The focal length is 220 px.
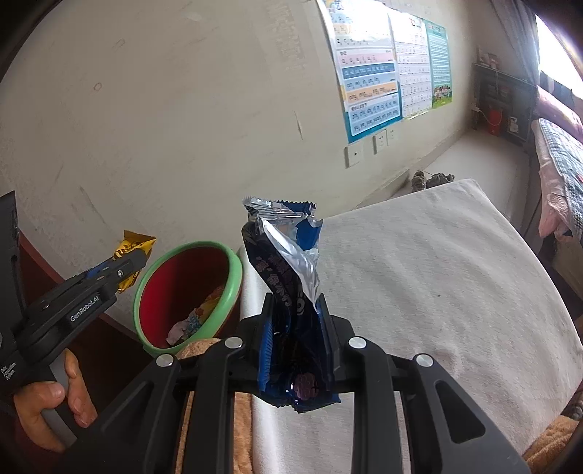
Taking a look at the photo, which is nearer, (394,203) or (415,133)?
(394,203)

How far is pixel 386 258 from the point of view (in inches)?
13.05

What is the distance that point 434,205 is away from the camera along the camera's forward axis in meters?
0.374

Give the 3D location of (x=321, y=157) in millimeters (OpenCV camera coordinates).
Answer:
(102, -296, 707)

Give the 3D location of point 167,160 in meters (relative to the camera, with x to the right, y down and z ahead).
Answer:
(-0.292, -0.200, 0.441)

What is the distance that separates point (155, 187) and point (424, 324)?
59.9cm

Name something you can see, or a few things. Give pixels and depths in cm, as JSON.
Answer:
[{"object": "open white mattress", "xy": [437, 284], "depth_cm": 27.5}, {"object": "smooth plastic bin", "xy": [228, 288], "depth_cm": 31.4}, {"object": "shiny foil-lined blue wrapper", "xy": [292, 277], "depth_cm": 9.2}]

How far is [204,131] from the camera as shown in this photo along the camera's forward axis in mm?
456

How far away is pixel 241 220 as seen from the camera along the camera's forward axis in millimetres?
660

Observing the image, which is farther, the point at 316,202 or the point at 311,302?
the point at 316,202

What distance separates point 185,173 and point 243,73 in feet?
0.946

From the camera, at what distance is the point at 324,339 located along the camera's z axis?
7.6 centimetres

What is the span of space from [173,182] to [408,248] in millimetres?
528

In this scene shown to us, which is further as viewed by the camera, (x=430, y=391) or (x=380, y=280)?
(x=380, y=280)

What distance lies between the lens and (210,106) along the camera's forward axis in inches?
16.82

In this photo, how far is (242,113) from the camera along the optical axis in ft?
1.585

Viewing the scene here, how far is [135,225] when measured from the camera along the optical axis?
46.6 cm

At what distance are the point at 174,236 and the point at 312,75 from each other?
1.998 ft
